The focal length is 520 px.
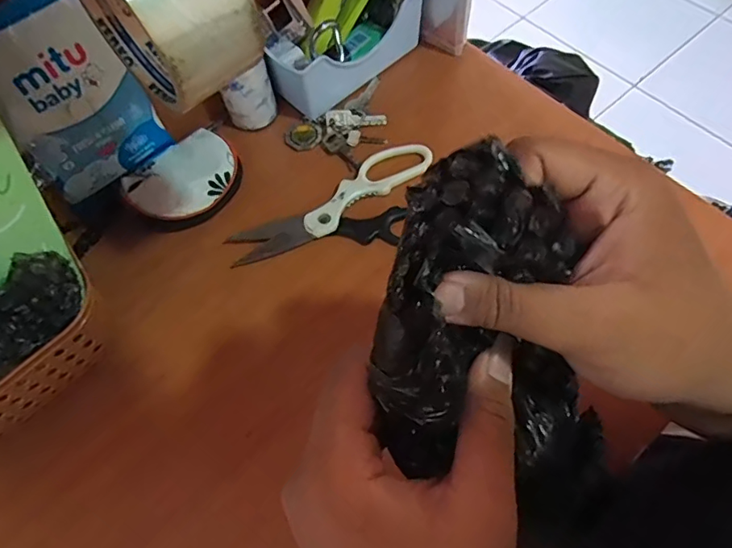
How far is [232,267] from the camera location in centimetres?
44.1

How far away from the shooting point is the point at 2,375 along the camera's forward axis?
12.64 inches

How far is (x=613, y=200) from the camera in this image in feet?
0.60

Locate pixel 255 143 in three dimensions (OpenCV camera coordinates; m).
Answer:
(-0.107, -0.126, 0.499)

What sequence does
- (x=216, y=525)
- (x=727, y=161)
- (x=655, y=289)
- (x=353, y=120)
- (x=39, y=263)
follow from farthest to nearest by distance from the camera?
(x=727, y=161), (x=353, y=120), (x=216, y=525), (x=39, y=263), (x=655, y=289)

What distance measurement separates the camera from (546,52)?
67.2 cm

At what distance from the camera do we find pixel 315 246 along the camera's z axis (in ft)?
1.45

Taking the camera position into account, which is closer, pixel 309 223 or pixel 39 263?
pixel 39 263

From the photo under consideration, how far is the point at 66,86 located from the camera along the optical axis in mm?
390

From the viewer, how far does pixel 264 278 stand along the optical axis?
432 mm

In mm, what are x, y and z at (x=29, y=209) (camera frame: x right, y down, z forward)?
(-222, -42, 341)

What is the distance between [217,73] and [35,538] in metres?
0.34

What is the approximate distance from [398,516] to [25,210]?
1.028ft

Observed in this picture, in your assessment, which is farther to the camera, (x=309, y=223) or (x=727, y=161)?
(x=727, y=161)

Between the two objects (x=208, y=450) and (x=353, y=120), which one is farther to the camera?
(x=353, y=120)

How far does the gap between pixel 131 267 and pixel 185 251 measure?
0.155 ft

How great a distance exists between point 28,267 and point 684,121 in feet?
5.07

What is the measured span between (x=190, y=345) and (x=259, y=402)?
0.07m

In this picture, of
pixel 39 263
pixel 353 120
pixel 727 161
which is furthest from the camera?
pixel 727 161

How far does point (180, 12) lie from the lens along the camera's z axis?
214 mm

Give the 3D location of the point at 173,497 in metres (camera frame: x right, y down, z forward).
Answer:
(-0.137, 0.160, 0.369)

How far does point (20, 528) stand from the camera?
35.8cm

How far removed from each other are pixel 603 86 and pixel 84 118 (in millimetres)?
1478
